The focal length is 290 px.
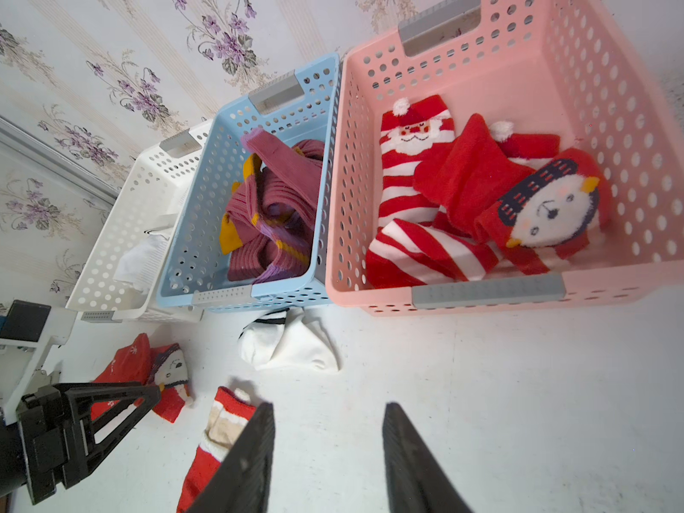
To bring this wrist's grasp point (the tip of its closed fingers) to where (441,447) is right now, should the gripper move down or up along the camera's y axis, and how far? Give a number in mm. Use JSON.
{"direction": "down", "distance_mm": 85}

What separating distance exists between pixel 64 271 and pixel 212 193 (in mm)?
529

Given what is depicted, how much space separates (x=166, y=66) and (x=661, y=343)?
653 millimetres

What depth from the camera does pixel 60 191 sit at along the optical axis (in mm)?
634

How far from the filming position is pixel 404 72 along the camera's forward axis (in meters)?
0.353

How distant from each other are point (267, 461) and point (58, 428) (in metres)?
0.257

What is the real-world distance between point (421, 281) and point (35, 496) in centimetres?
33.9

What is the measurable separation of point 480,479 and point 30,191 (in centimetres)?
91.5

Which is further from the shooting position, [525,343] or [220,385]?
[220,385]

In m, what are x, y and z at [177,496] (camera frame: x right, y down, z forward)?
(-0.177, 0.240, 0.297)

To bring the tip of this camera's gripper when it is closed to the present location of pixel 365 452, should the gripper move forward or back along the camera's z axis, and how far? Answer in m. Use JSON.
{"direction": "forward", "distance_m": 0.148}

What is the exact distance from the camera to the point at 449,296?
0.183 meters

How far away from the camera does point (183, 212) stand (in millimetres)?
359

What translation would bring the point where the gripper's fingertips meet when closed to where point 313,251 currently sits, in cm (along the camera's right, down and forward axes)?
(-1.9, -5.4, 14.3)

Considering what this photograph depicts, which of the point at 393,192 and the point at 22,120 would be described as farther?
the point at 22,120

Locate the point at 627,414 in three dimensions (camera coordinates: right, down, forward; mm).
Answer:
(178, 93, 193)

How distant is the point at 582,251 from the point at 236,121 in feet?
1.482

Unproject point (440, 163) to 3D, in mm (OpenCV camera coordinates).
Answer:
(101, -90, 304)

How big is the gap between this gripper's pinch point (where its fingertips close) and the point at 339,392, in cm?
18.9

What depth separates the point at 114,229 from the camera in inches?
18.19

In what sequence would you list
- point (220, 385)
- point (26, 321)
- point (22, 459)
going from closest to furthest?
point (22, 459) → point (26, 321) → point (220, 385)

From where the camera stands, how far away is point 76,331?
52.2cm

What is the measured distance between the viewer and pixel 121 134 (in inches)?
22.23

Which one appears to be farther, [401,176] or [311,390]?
[401,176]

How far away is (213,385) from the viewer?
13.18 inches

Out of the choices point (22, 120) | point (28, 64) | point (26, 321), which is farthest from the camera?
point (22, 120)

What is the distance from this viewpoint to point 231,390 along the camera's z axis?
1.054ft
